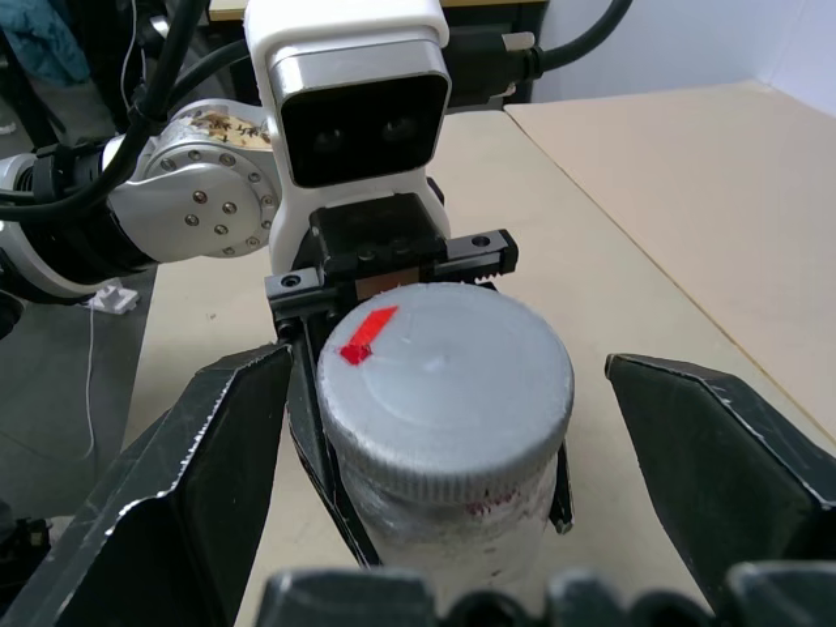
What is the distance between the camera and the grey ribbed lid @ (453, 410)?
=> 0.089 meters
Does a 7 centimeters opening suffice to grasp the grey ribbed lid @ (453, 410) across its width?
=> yes
